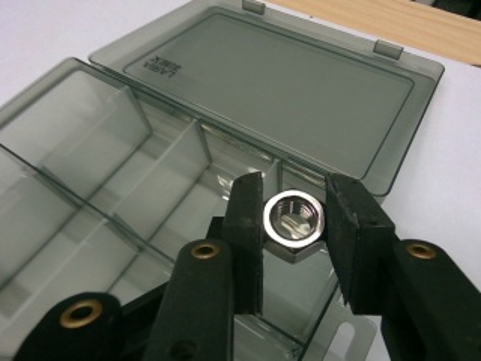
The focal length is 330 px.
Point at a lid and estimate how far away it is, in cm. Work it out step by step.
Location: (322, 95)
Edges: (144, 27), (413, 131)
Apparent size = sqrt((413 - 144)^2 + (131 - 27)^2) = 288 px
Physical size: about 20.6 cm
Depth = focal length * physical size / apparent size = 330 * 20.6 / 288 = 23.6 cm
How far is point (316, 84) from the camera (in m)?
0.228
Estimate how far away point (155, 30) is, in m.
0.245
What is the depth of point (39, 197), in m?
0.161
